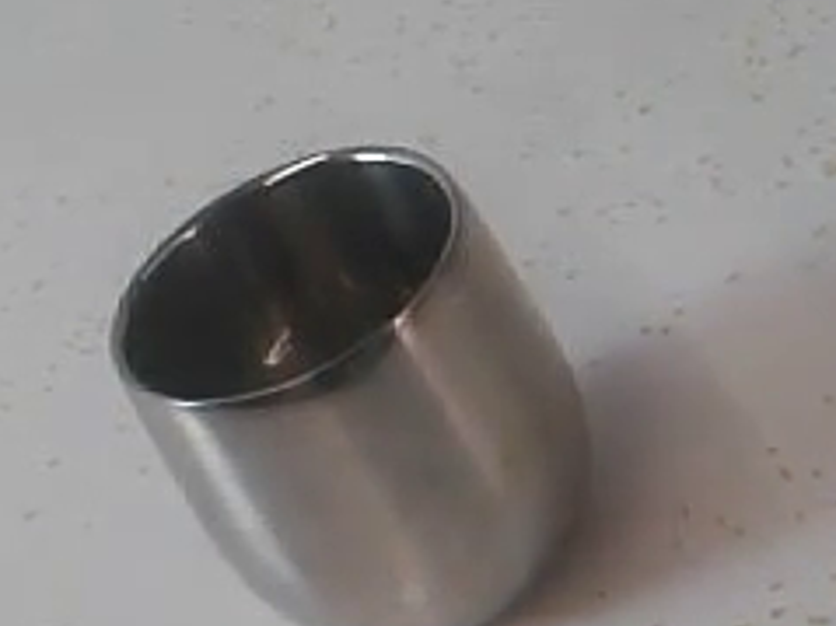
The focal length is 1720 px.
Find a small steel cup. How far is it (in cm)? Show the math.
Pixel: (421, 491)
Opposite edges: (234, 189), (491, 618)
Apparent span = √((491 - 234)² + (618 - 189)²) = 500 px
Actual span ≈ 9.3 cm
Depth = focal length · actual span / apparent span = 1720 · 9.3 / 500 = 32.0 cm
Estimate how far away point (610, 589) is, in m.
0.325
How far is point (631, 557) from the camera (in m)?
0.329
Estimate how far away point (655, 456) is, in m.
0.346
